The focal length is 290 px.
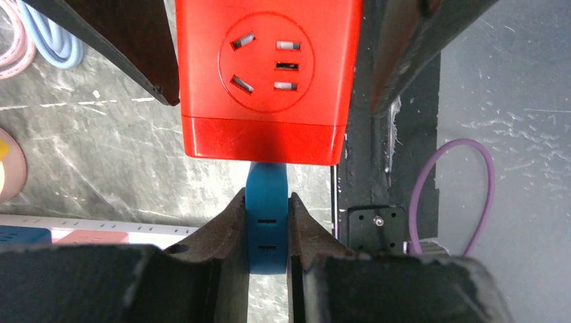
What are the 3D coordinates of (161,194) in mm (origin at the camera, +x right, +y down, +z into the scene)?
(-146, 37, 344)

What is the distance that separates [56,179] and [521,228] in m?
0.58

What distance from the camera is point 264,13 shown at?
0.09 metres

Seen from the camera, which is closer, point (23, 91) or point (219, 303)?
point (219, 303)

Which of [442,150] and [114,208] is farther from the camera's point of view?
[114,208]

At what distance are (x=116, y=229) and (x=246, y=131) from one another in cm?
29.9

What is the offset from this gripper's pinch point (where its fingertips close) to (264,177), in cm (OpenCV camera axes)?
(-0.1, -1.2, -3.8)

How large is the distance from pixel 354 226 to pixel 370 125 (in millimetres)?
124

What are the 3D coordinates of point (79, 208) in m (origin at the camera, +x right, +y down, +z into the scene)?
(-0.244, 0.054, 0.343)

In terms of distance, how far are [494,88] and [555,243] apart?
0.762ft

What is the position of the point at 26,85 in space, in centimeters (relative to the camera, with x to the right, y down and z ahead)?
(-27.8, -8.4, 30.9)

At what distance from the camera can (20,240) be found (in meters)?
0.29

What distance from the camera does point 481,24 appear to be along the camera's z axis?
1.036 ft

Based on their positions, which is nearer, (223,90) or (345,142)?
(223,90)

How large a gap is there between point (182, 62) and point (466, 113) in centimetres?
34.6

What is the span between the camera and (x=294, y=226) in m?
0.10

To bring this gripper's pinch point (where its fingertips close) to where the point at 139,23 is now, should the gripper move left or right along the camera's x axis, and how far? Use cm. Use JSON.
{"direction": "left", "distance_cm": 4.6}

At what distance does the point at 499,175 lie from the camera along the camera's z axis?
0.36 meters

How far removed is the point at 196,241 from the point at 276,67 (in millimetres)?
60

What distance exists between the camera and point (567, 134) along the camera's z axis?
350 millimetres

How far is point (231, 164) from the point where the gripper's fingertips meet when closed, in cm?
20.0

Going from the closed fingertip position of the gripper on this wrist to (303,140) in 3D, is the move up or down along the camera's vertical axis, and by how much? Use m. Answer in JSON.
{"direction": "up", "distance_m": 0.025}

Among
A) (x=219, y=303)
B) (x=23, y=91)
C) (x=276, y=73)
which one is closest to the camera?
(x=219, y=303)

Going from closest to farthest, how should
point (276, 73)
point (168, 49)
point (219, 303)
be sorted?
point (219, 303), point (276, 73), point (168, 49)

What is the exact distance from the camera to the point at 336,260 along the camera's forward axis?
1.34 inches

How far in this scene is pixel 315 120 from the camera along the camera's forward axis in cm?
10.2

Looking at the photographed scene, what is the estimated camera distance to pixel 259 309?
386 mm
